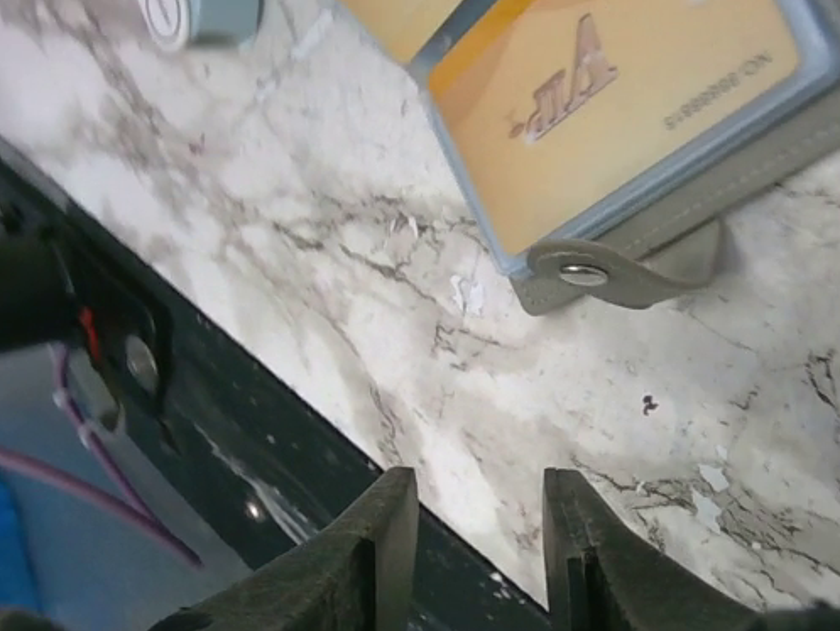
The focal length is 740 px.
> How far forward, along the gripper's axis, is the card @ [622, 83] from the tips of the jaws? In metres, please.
0.072 m
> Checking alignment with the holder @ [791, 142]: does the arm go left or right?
right
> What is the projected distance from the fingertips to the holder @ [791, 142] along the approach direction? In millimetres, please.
51 mm
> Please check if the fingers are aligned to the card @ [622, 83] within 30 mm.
no
